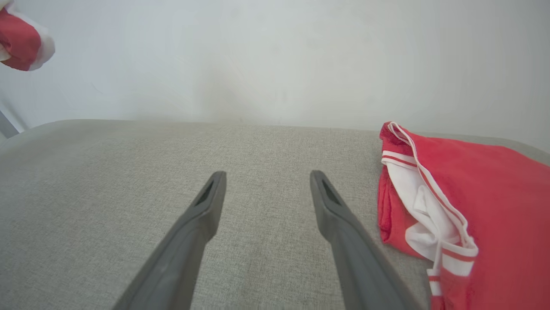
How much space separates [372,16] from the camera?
1.167ft

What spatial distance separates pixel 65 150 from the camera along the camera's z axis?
0.32 meters

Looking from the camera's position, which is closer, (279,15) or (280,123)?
(279,15)

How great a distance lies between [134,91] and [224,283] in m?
0.58

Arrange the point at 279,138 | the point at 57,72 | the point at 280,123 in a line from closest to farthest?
the point at 279,138, the point at 280,123, the point at 57,72

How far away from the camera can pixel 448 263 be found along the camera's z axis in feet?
0.42

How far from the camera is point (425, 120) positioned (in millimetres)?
434

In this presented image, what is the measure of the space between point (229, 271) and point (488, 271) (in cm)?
17.4

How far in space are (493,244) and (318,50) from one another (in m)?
0.38

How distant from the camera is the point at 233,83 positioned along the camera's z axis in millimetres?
482

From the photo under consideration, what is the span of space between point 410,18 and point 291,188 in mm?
360

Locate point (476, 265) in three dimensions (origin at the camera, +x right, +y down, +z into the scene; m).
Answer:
(0.131, 0.072, 0.129)

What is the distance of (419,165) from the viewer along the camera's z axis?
0.603ft

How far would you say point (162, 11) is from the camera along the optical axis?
0.42m

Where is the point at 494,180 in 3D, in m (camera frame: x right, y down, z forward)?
(0.186, 0.023, 0.170)

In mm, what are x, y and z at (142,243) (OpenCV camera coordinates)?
(-114, 78, 181)

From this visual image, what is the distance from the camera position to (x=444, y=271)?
128 mm

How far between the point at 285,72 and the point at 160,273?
1.443ft

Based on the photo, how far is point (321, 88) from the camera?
1.458ft

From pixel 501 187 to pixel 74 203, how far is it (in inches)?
16.15

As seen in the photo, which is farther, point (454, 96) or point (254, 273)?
point (454, 96)

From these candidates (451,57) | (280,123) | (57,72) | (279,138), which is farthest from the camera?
(57,72)

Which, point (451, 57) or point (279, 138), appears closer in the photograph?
point (279, 138)
